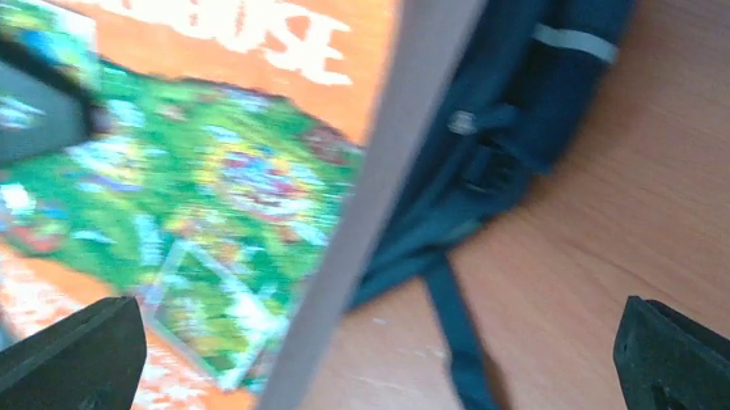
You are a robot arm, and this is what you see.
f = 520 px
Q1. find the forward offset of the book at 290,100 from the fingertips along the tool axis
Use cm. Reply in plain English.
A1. To be level with the book at 290,100, the gripper must still advance 6.2 cm.

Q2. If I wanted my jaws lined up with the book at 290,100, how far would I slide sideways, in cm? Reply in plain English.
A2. In the left-right direction, the book at 290,100 is displaced from the claw by 2.5 cm to the left.

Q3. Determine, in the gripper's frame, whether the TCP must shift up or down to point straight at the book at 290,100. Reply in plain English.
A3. In the end effector's frame, the vertical direction toward the book at 290,100 is up.

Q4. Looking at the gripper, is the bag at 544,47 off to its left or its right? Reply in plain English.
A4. Horizontally, the bag at 544,47 is offset from the gripper to the right.

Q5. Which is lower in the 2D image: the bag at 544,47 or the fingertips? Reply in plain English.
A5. The fingertips are lower in the 2D image.

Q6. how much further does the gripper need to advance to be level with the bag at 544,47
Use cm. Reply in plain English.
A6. The remaining forward travel before the fingers are even with the bag at 544,47 is 23.8 cm.

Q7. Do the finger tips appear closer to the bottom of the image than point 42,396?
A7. No.

